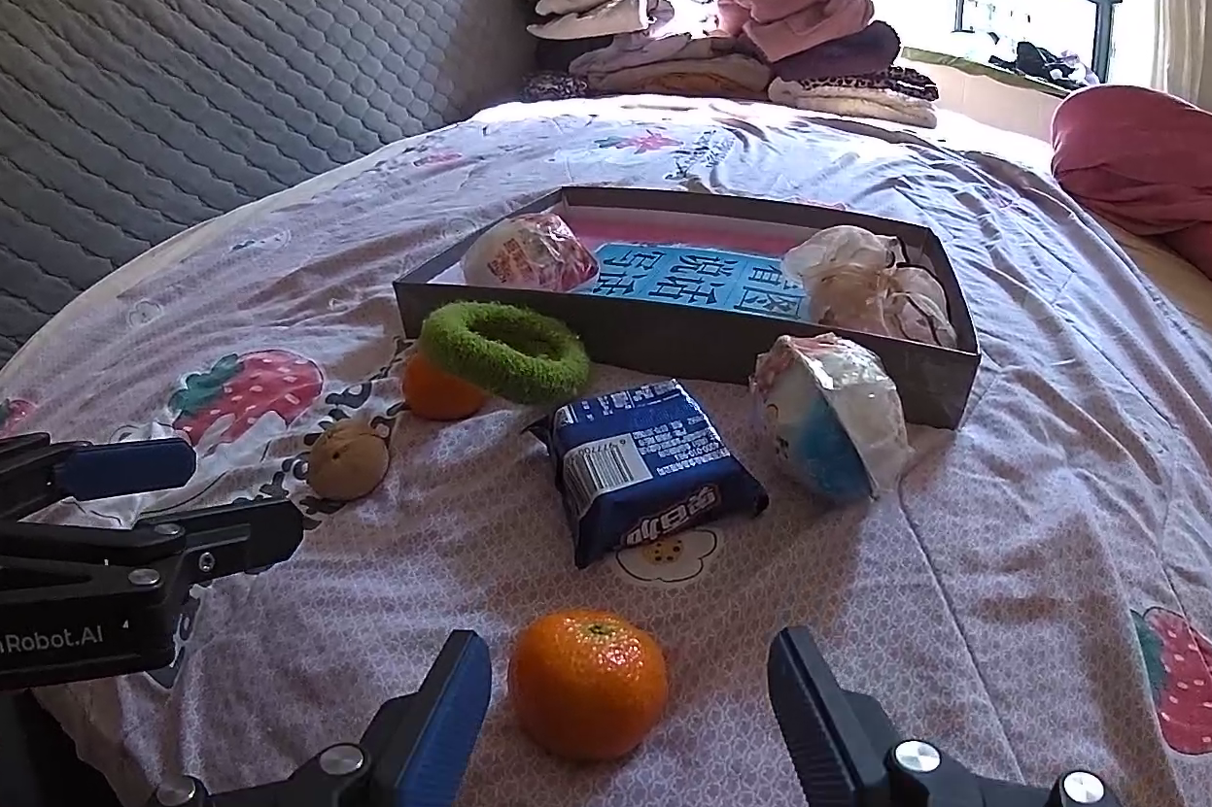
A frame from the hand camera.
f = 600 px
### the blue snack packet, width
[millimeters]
56

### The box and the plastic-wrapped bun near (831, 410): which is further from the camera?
box

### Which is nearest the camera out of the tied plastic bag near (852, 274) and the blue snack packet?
blue snack packet

